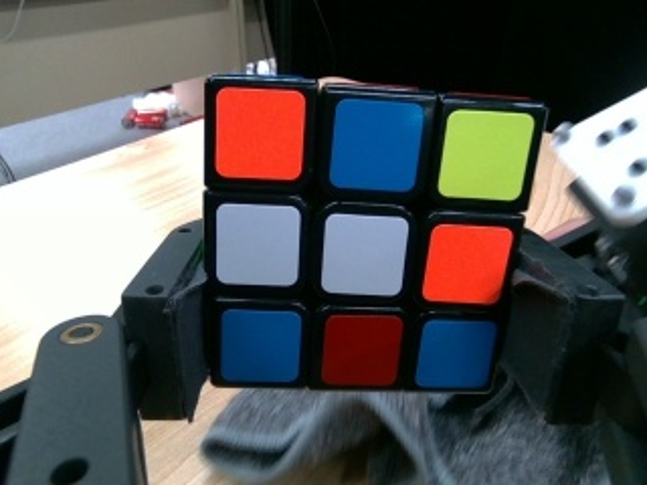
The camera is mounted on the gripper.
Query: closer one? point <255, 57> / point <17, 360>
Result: point <17, 360>
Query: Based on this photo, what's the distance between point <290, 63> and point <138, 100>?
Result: 1.107 meters
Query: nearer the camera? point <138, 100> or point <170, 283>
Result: point <170, 283>
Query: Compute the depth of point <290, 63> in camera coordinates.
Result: 1.526 meters
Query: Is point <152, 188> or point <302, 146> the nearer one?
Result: point <302, 146>
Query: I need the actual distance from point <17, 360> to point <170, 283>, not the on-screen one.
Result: 0.233 meters
